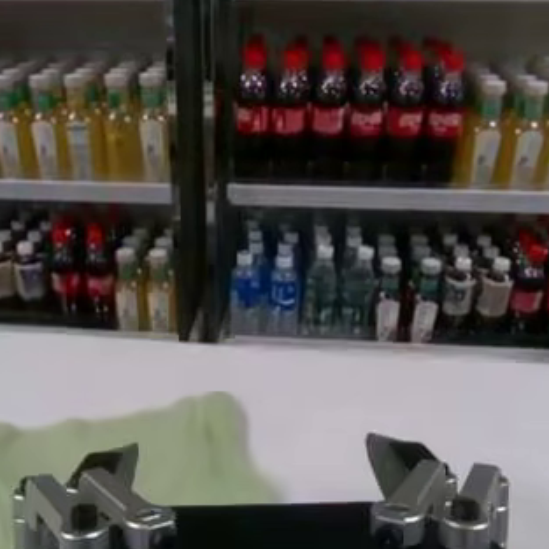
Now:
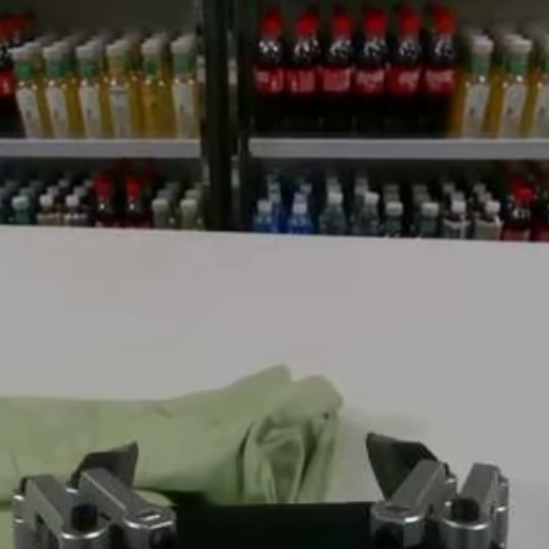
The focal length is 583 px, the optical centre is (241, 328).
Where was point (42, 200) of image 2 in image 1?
out of view
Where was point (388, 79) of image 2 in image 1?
[387, 121]
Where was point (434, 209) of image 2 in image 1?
[435, 266]
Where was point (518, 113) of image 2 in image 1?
[532, 162]
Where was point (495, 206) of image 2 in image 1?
[504, 263]
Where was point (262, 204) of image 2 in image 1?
[241, 256]
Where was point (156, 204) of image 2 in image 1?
[121, 254]
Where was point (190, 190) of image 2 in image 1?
[160, 238]
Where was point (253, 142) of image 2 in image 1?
[232, 189]
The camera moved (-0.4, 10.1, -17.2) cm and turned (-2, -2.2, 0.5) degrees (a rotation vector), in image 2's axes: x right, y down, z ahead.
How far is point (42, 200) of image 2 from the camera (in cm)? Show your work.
Match in image 1: out of view, so can't triangulate
Estimated depth ≈ 142.1 cm
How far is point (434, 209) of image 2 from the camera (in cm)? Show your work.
Match in image 1: (435, 266)
Lens distortion: small
Corrected for the turn = (435, 266) rotated by (2, 2.2, -0.5) degrees = (460, 243)
Disparity in y = 243 - 209 = 34 px
Pixels from centre = 243 - 328 = -85 px
Depth = (focal length * move down - pixels from centre * move ahead) / disparity = (583 * 10.1 - (-85) * (-17.2)) / 34 = (5888.3 - 1462) / 34 = 4426.3 / 34 = 130.2 cm
